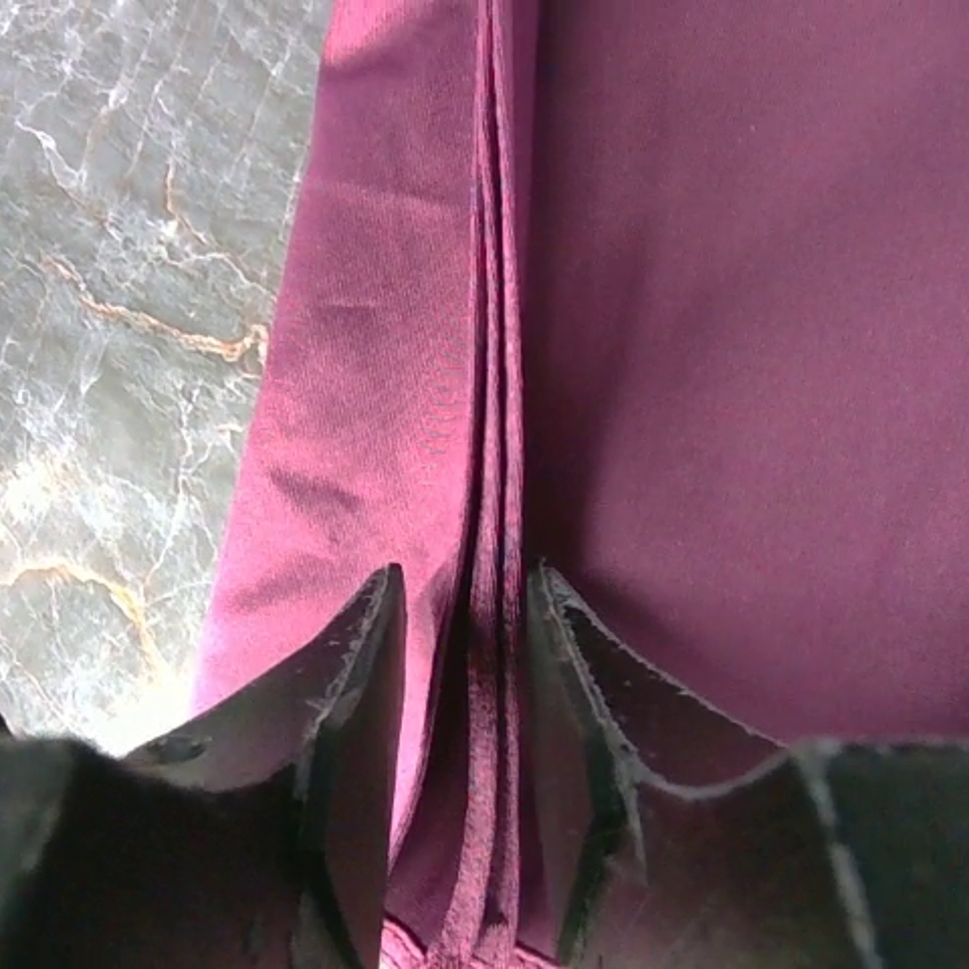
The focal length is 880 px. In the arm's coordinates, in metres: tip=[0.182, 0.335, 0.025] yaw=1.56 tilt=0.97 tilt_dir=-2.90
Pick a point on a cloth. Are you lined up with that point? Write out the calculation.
Cloth: pixel (808, 297)
Going straight down, the gripper lands at: (476, 583)
Gap right in the picture ≈ 0.056 m
Gap up in the picture ≈ 0.048 m
Picture right, in the arm's axes = (cos(yaw), sin(yaw)) = (cos(1.56), sin(1.56)) = (0.011, 1.000)
Picture up, in the arm's axes = (-sin(yaw), cos(yaw)) = (-1.000, 0.011)
Move = gap right · picture right + gap up · picture up = 0.056 · (0.011, 1.000) + 0.048 · (-1.000, 0.011) = (-0.047, 0.057) m
Goal = tip + move = (0.182, 0.335) + (-0.047, 0.057) = (0.135, 0.392) m
Distance to move = √((-0.047)² + 0.057²) = 0.074 m
Lined up (within 0.02 m)? 0.074 ≥ 0.02, so no
